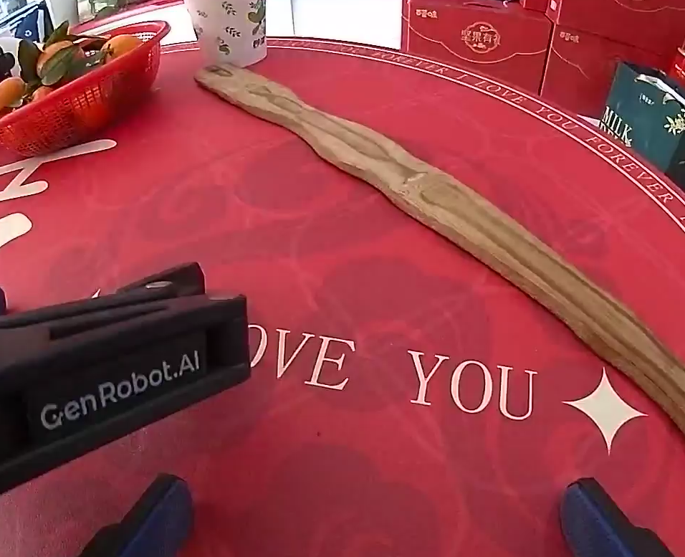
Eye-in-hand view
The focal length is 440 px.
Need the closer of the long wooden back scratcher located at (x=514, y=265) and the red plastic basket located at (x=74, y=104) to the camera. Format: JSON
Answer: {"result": "long wooden back scratcher"}
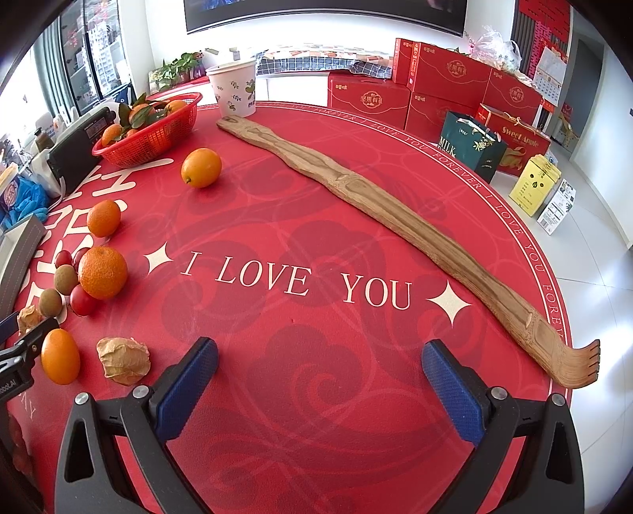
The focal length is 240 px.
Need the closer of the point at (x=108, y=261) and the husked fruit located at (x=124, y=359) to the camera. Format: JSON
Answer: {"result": "husked fruit located at (x=124, y=359)"}
